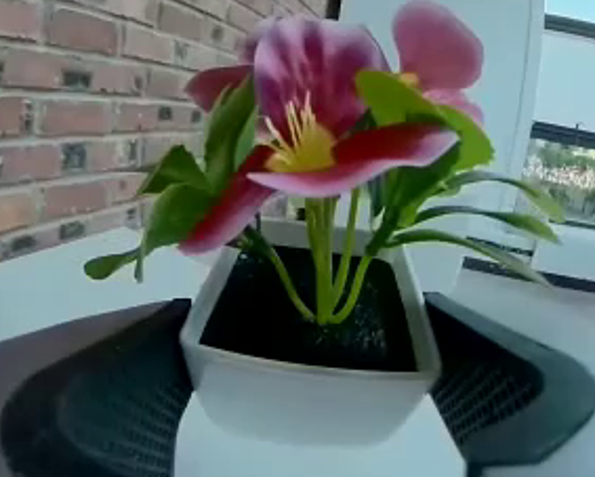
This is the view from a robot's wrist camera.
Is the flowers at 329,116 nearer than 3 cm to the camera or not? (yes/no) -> No.
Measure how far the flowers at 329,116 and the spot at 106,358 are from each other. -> About 7.2 cm.
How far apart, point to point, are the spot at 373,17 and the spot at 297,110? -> About 112.5 cm.
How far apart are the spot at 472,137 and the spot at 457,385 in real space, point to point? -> About 6.3 cm.
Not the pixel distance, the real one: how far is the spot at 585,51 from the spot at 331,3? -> About 206.5 cm.
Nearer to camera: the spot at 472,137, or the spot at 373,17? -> The spot at 472,137.
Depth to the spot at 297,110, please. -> About 7.0 cm.
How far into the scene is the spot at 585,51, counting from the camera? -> About 151.0 cm.
